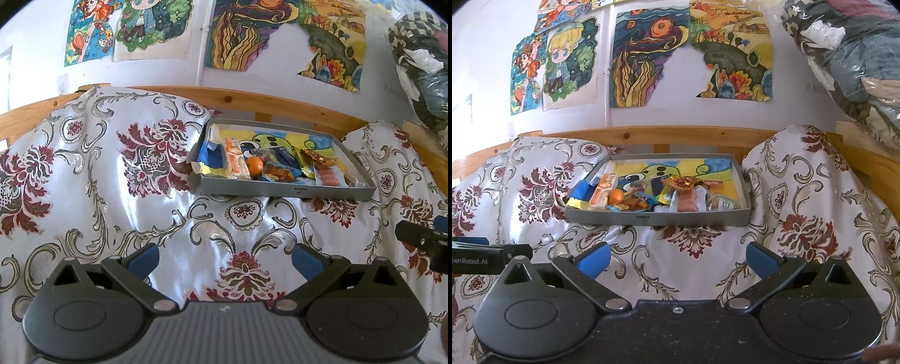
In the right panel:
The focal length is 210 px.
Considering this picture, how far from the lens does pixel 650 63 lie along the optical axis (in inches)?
22.75

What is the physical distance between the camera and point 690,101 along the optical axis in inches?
24.06

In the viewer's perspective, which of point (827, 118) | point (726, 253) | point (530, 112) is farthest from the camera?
point (530, 112)

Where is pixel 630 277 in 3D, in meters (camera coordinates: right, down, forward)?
(-0.074, 0.132, 0.303)

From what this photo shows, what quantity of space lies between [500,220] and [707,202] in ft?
1.41

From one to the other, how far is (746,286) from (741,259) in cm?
4.3

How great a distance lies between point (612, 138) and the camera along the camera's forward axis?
2.010ft

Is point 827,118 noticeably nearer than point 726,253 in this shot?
No

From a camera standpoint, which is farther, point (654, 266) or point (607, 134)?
point (607, 134)

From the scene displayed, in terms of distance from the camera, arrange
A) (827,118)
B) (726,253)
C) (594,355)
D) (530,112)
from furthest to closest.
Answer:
(530,112) → (827,118) → (726,253) → (594,355)

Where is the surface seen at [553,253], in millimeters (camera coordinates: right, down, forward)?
(-233, 112, 326)

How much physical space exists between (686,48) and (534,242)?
2.195ft

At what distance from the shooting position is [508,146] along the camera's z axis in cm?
55.0

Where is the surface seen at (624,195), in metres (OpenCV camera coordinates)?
(-0.110, 0.005, 0.417)

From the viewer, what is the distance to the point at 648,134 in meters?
0.60

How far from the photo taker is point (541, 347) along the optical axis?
0.103 ft

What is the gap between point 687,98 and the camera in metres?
0.61

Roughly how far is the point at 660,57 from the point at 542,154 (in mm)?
464

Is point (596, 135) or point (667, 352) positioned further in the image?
point (596, 135)

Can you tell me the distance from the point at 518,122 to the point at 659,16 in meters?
0.74

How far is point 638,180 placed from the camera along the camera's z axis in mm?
512

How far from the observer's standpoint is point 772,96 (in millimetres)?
566

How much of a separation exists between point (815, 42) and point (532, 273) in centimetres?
57.6
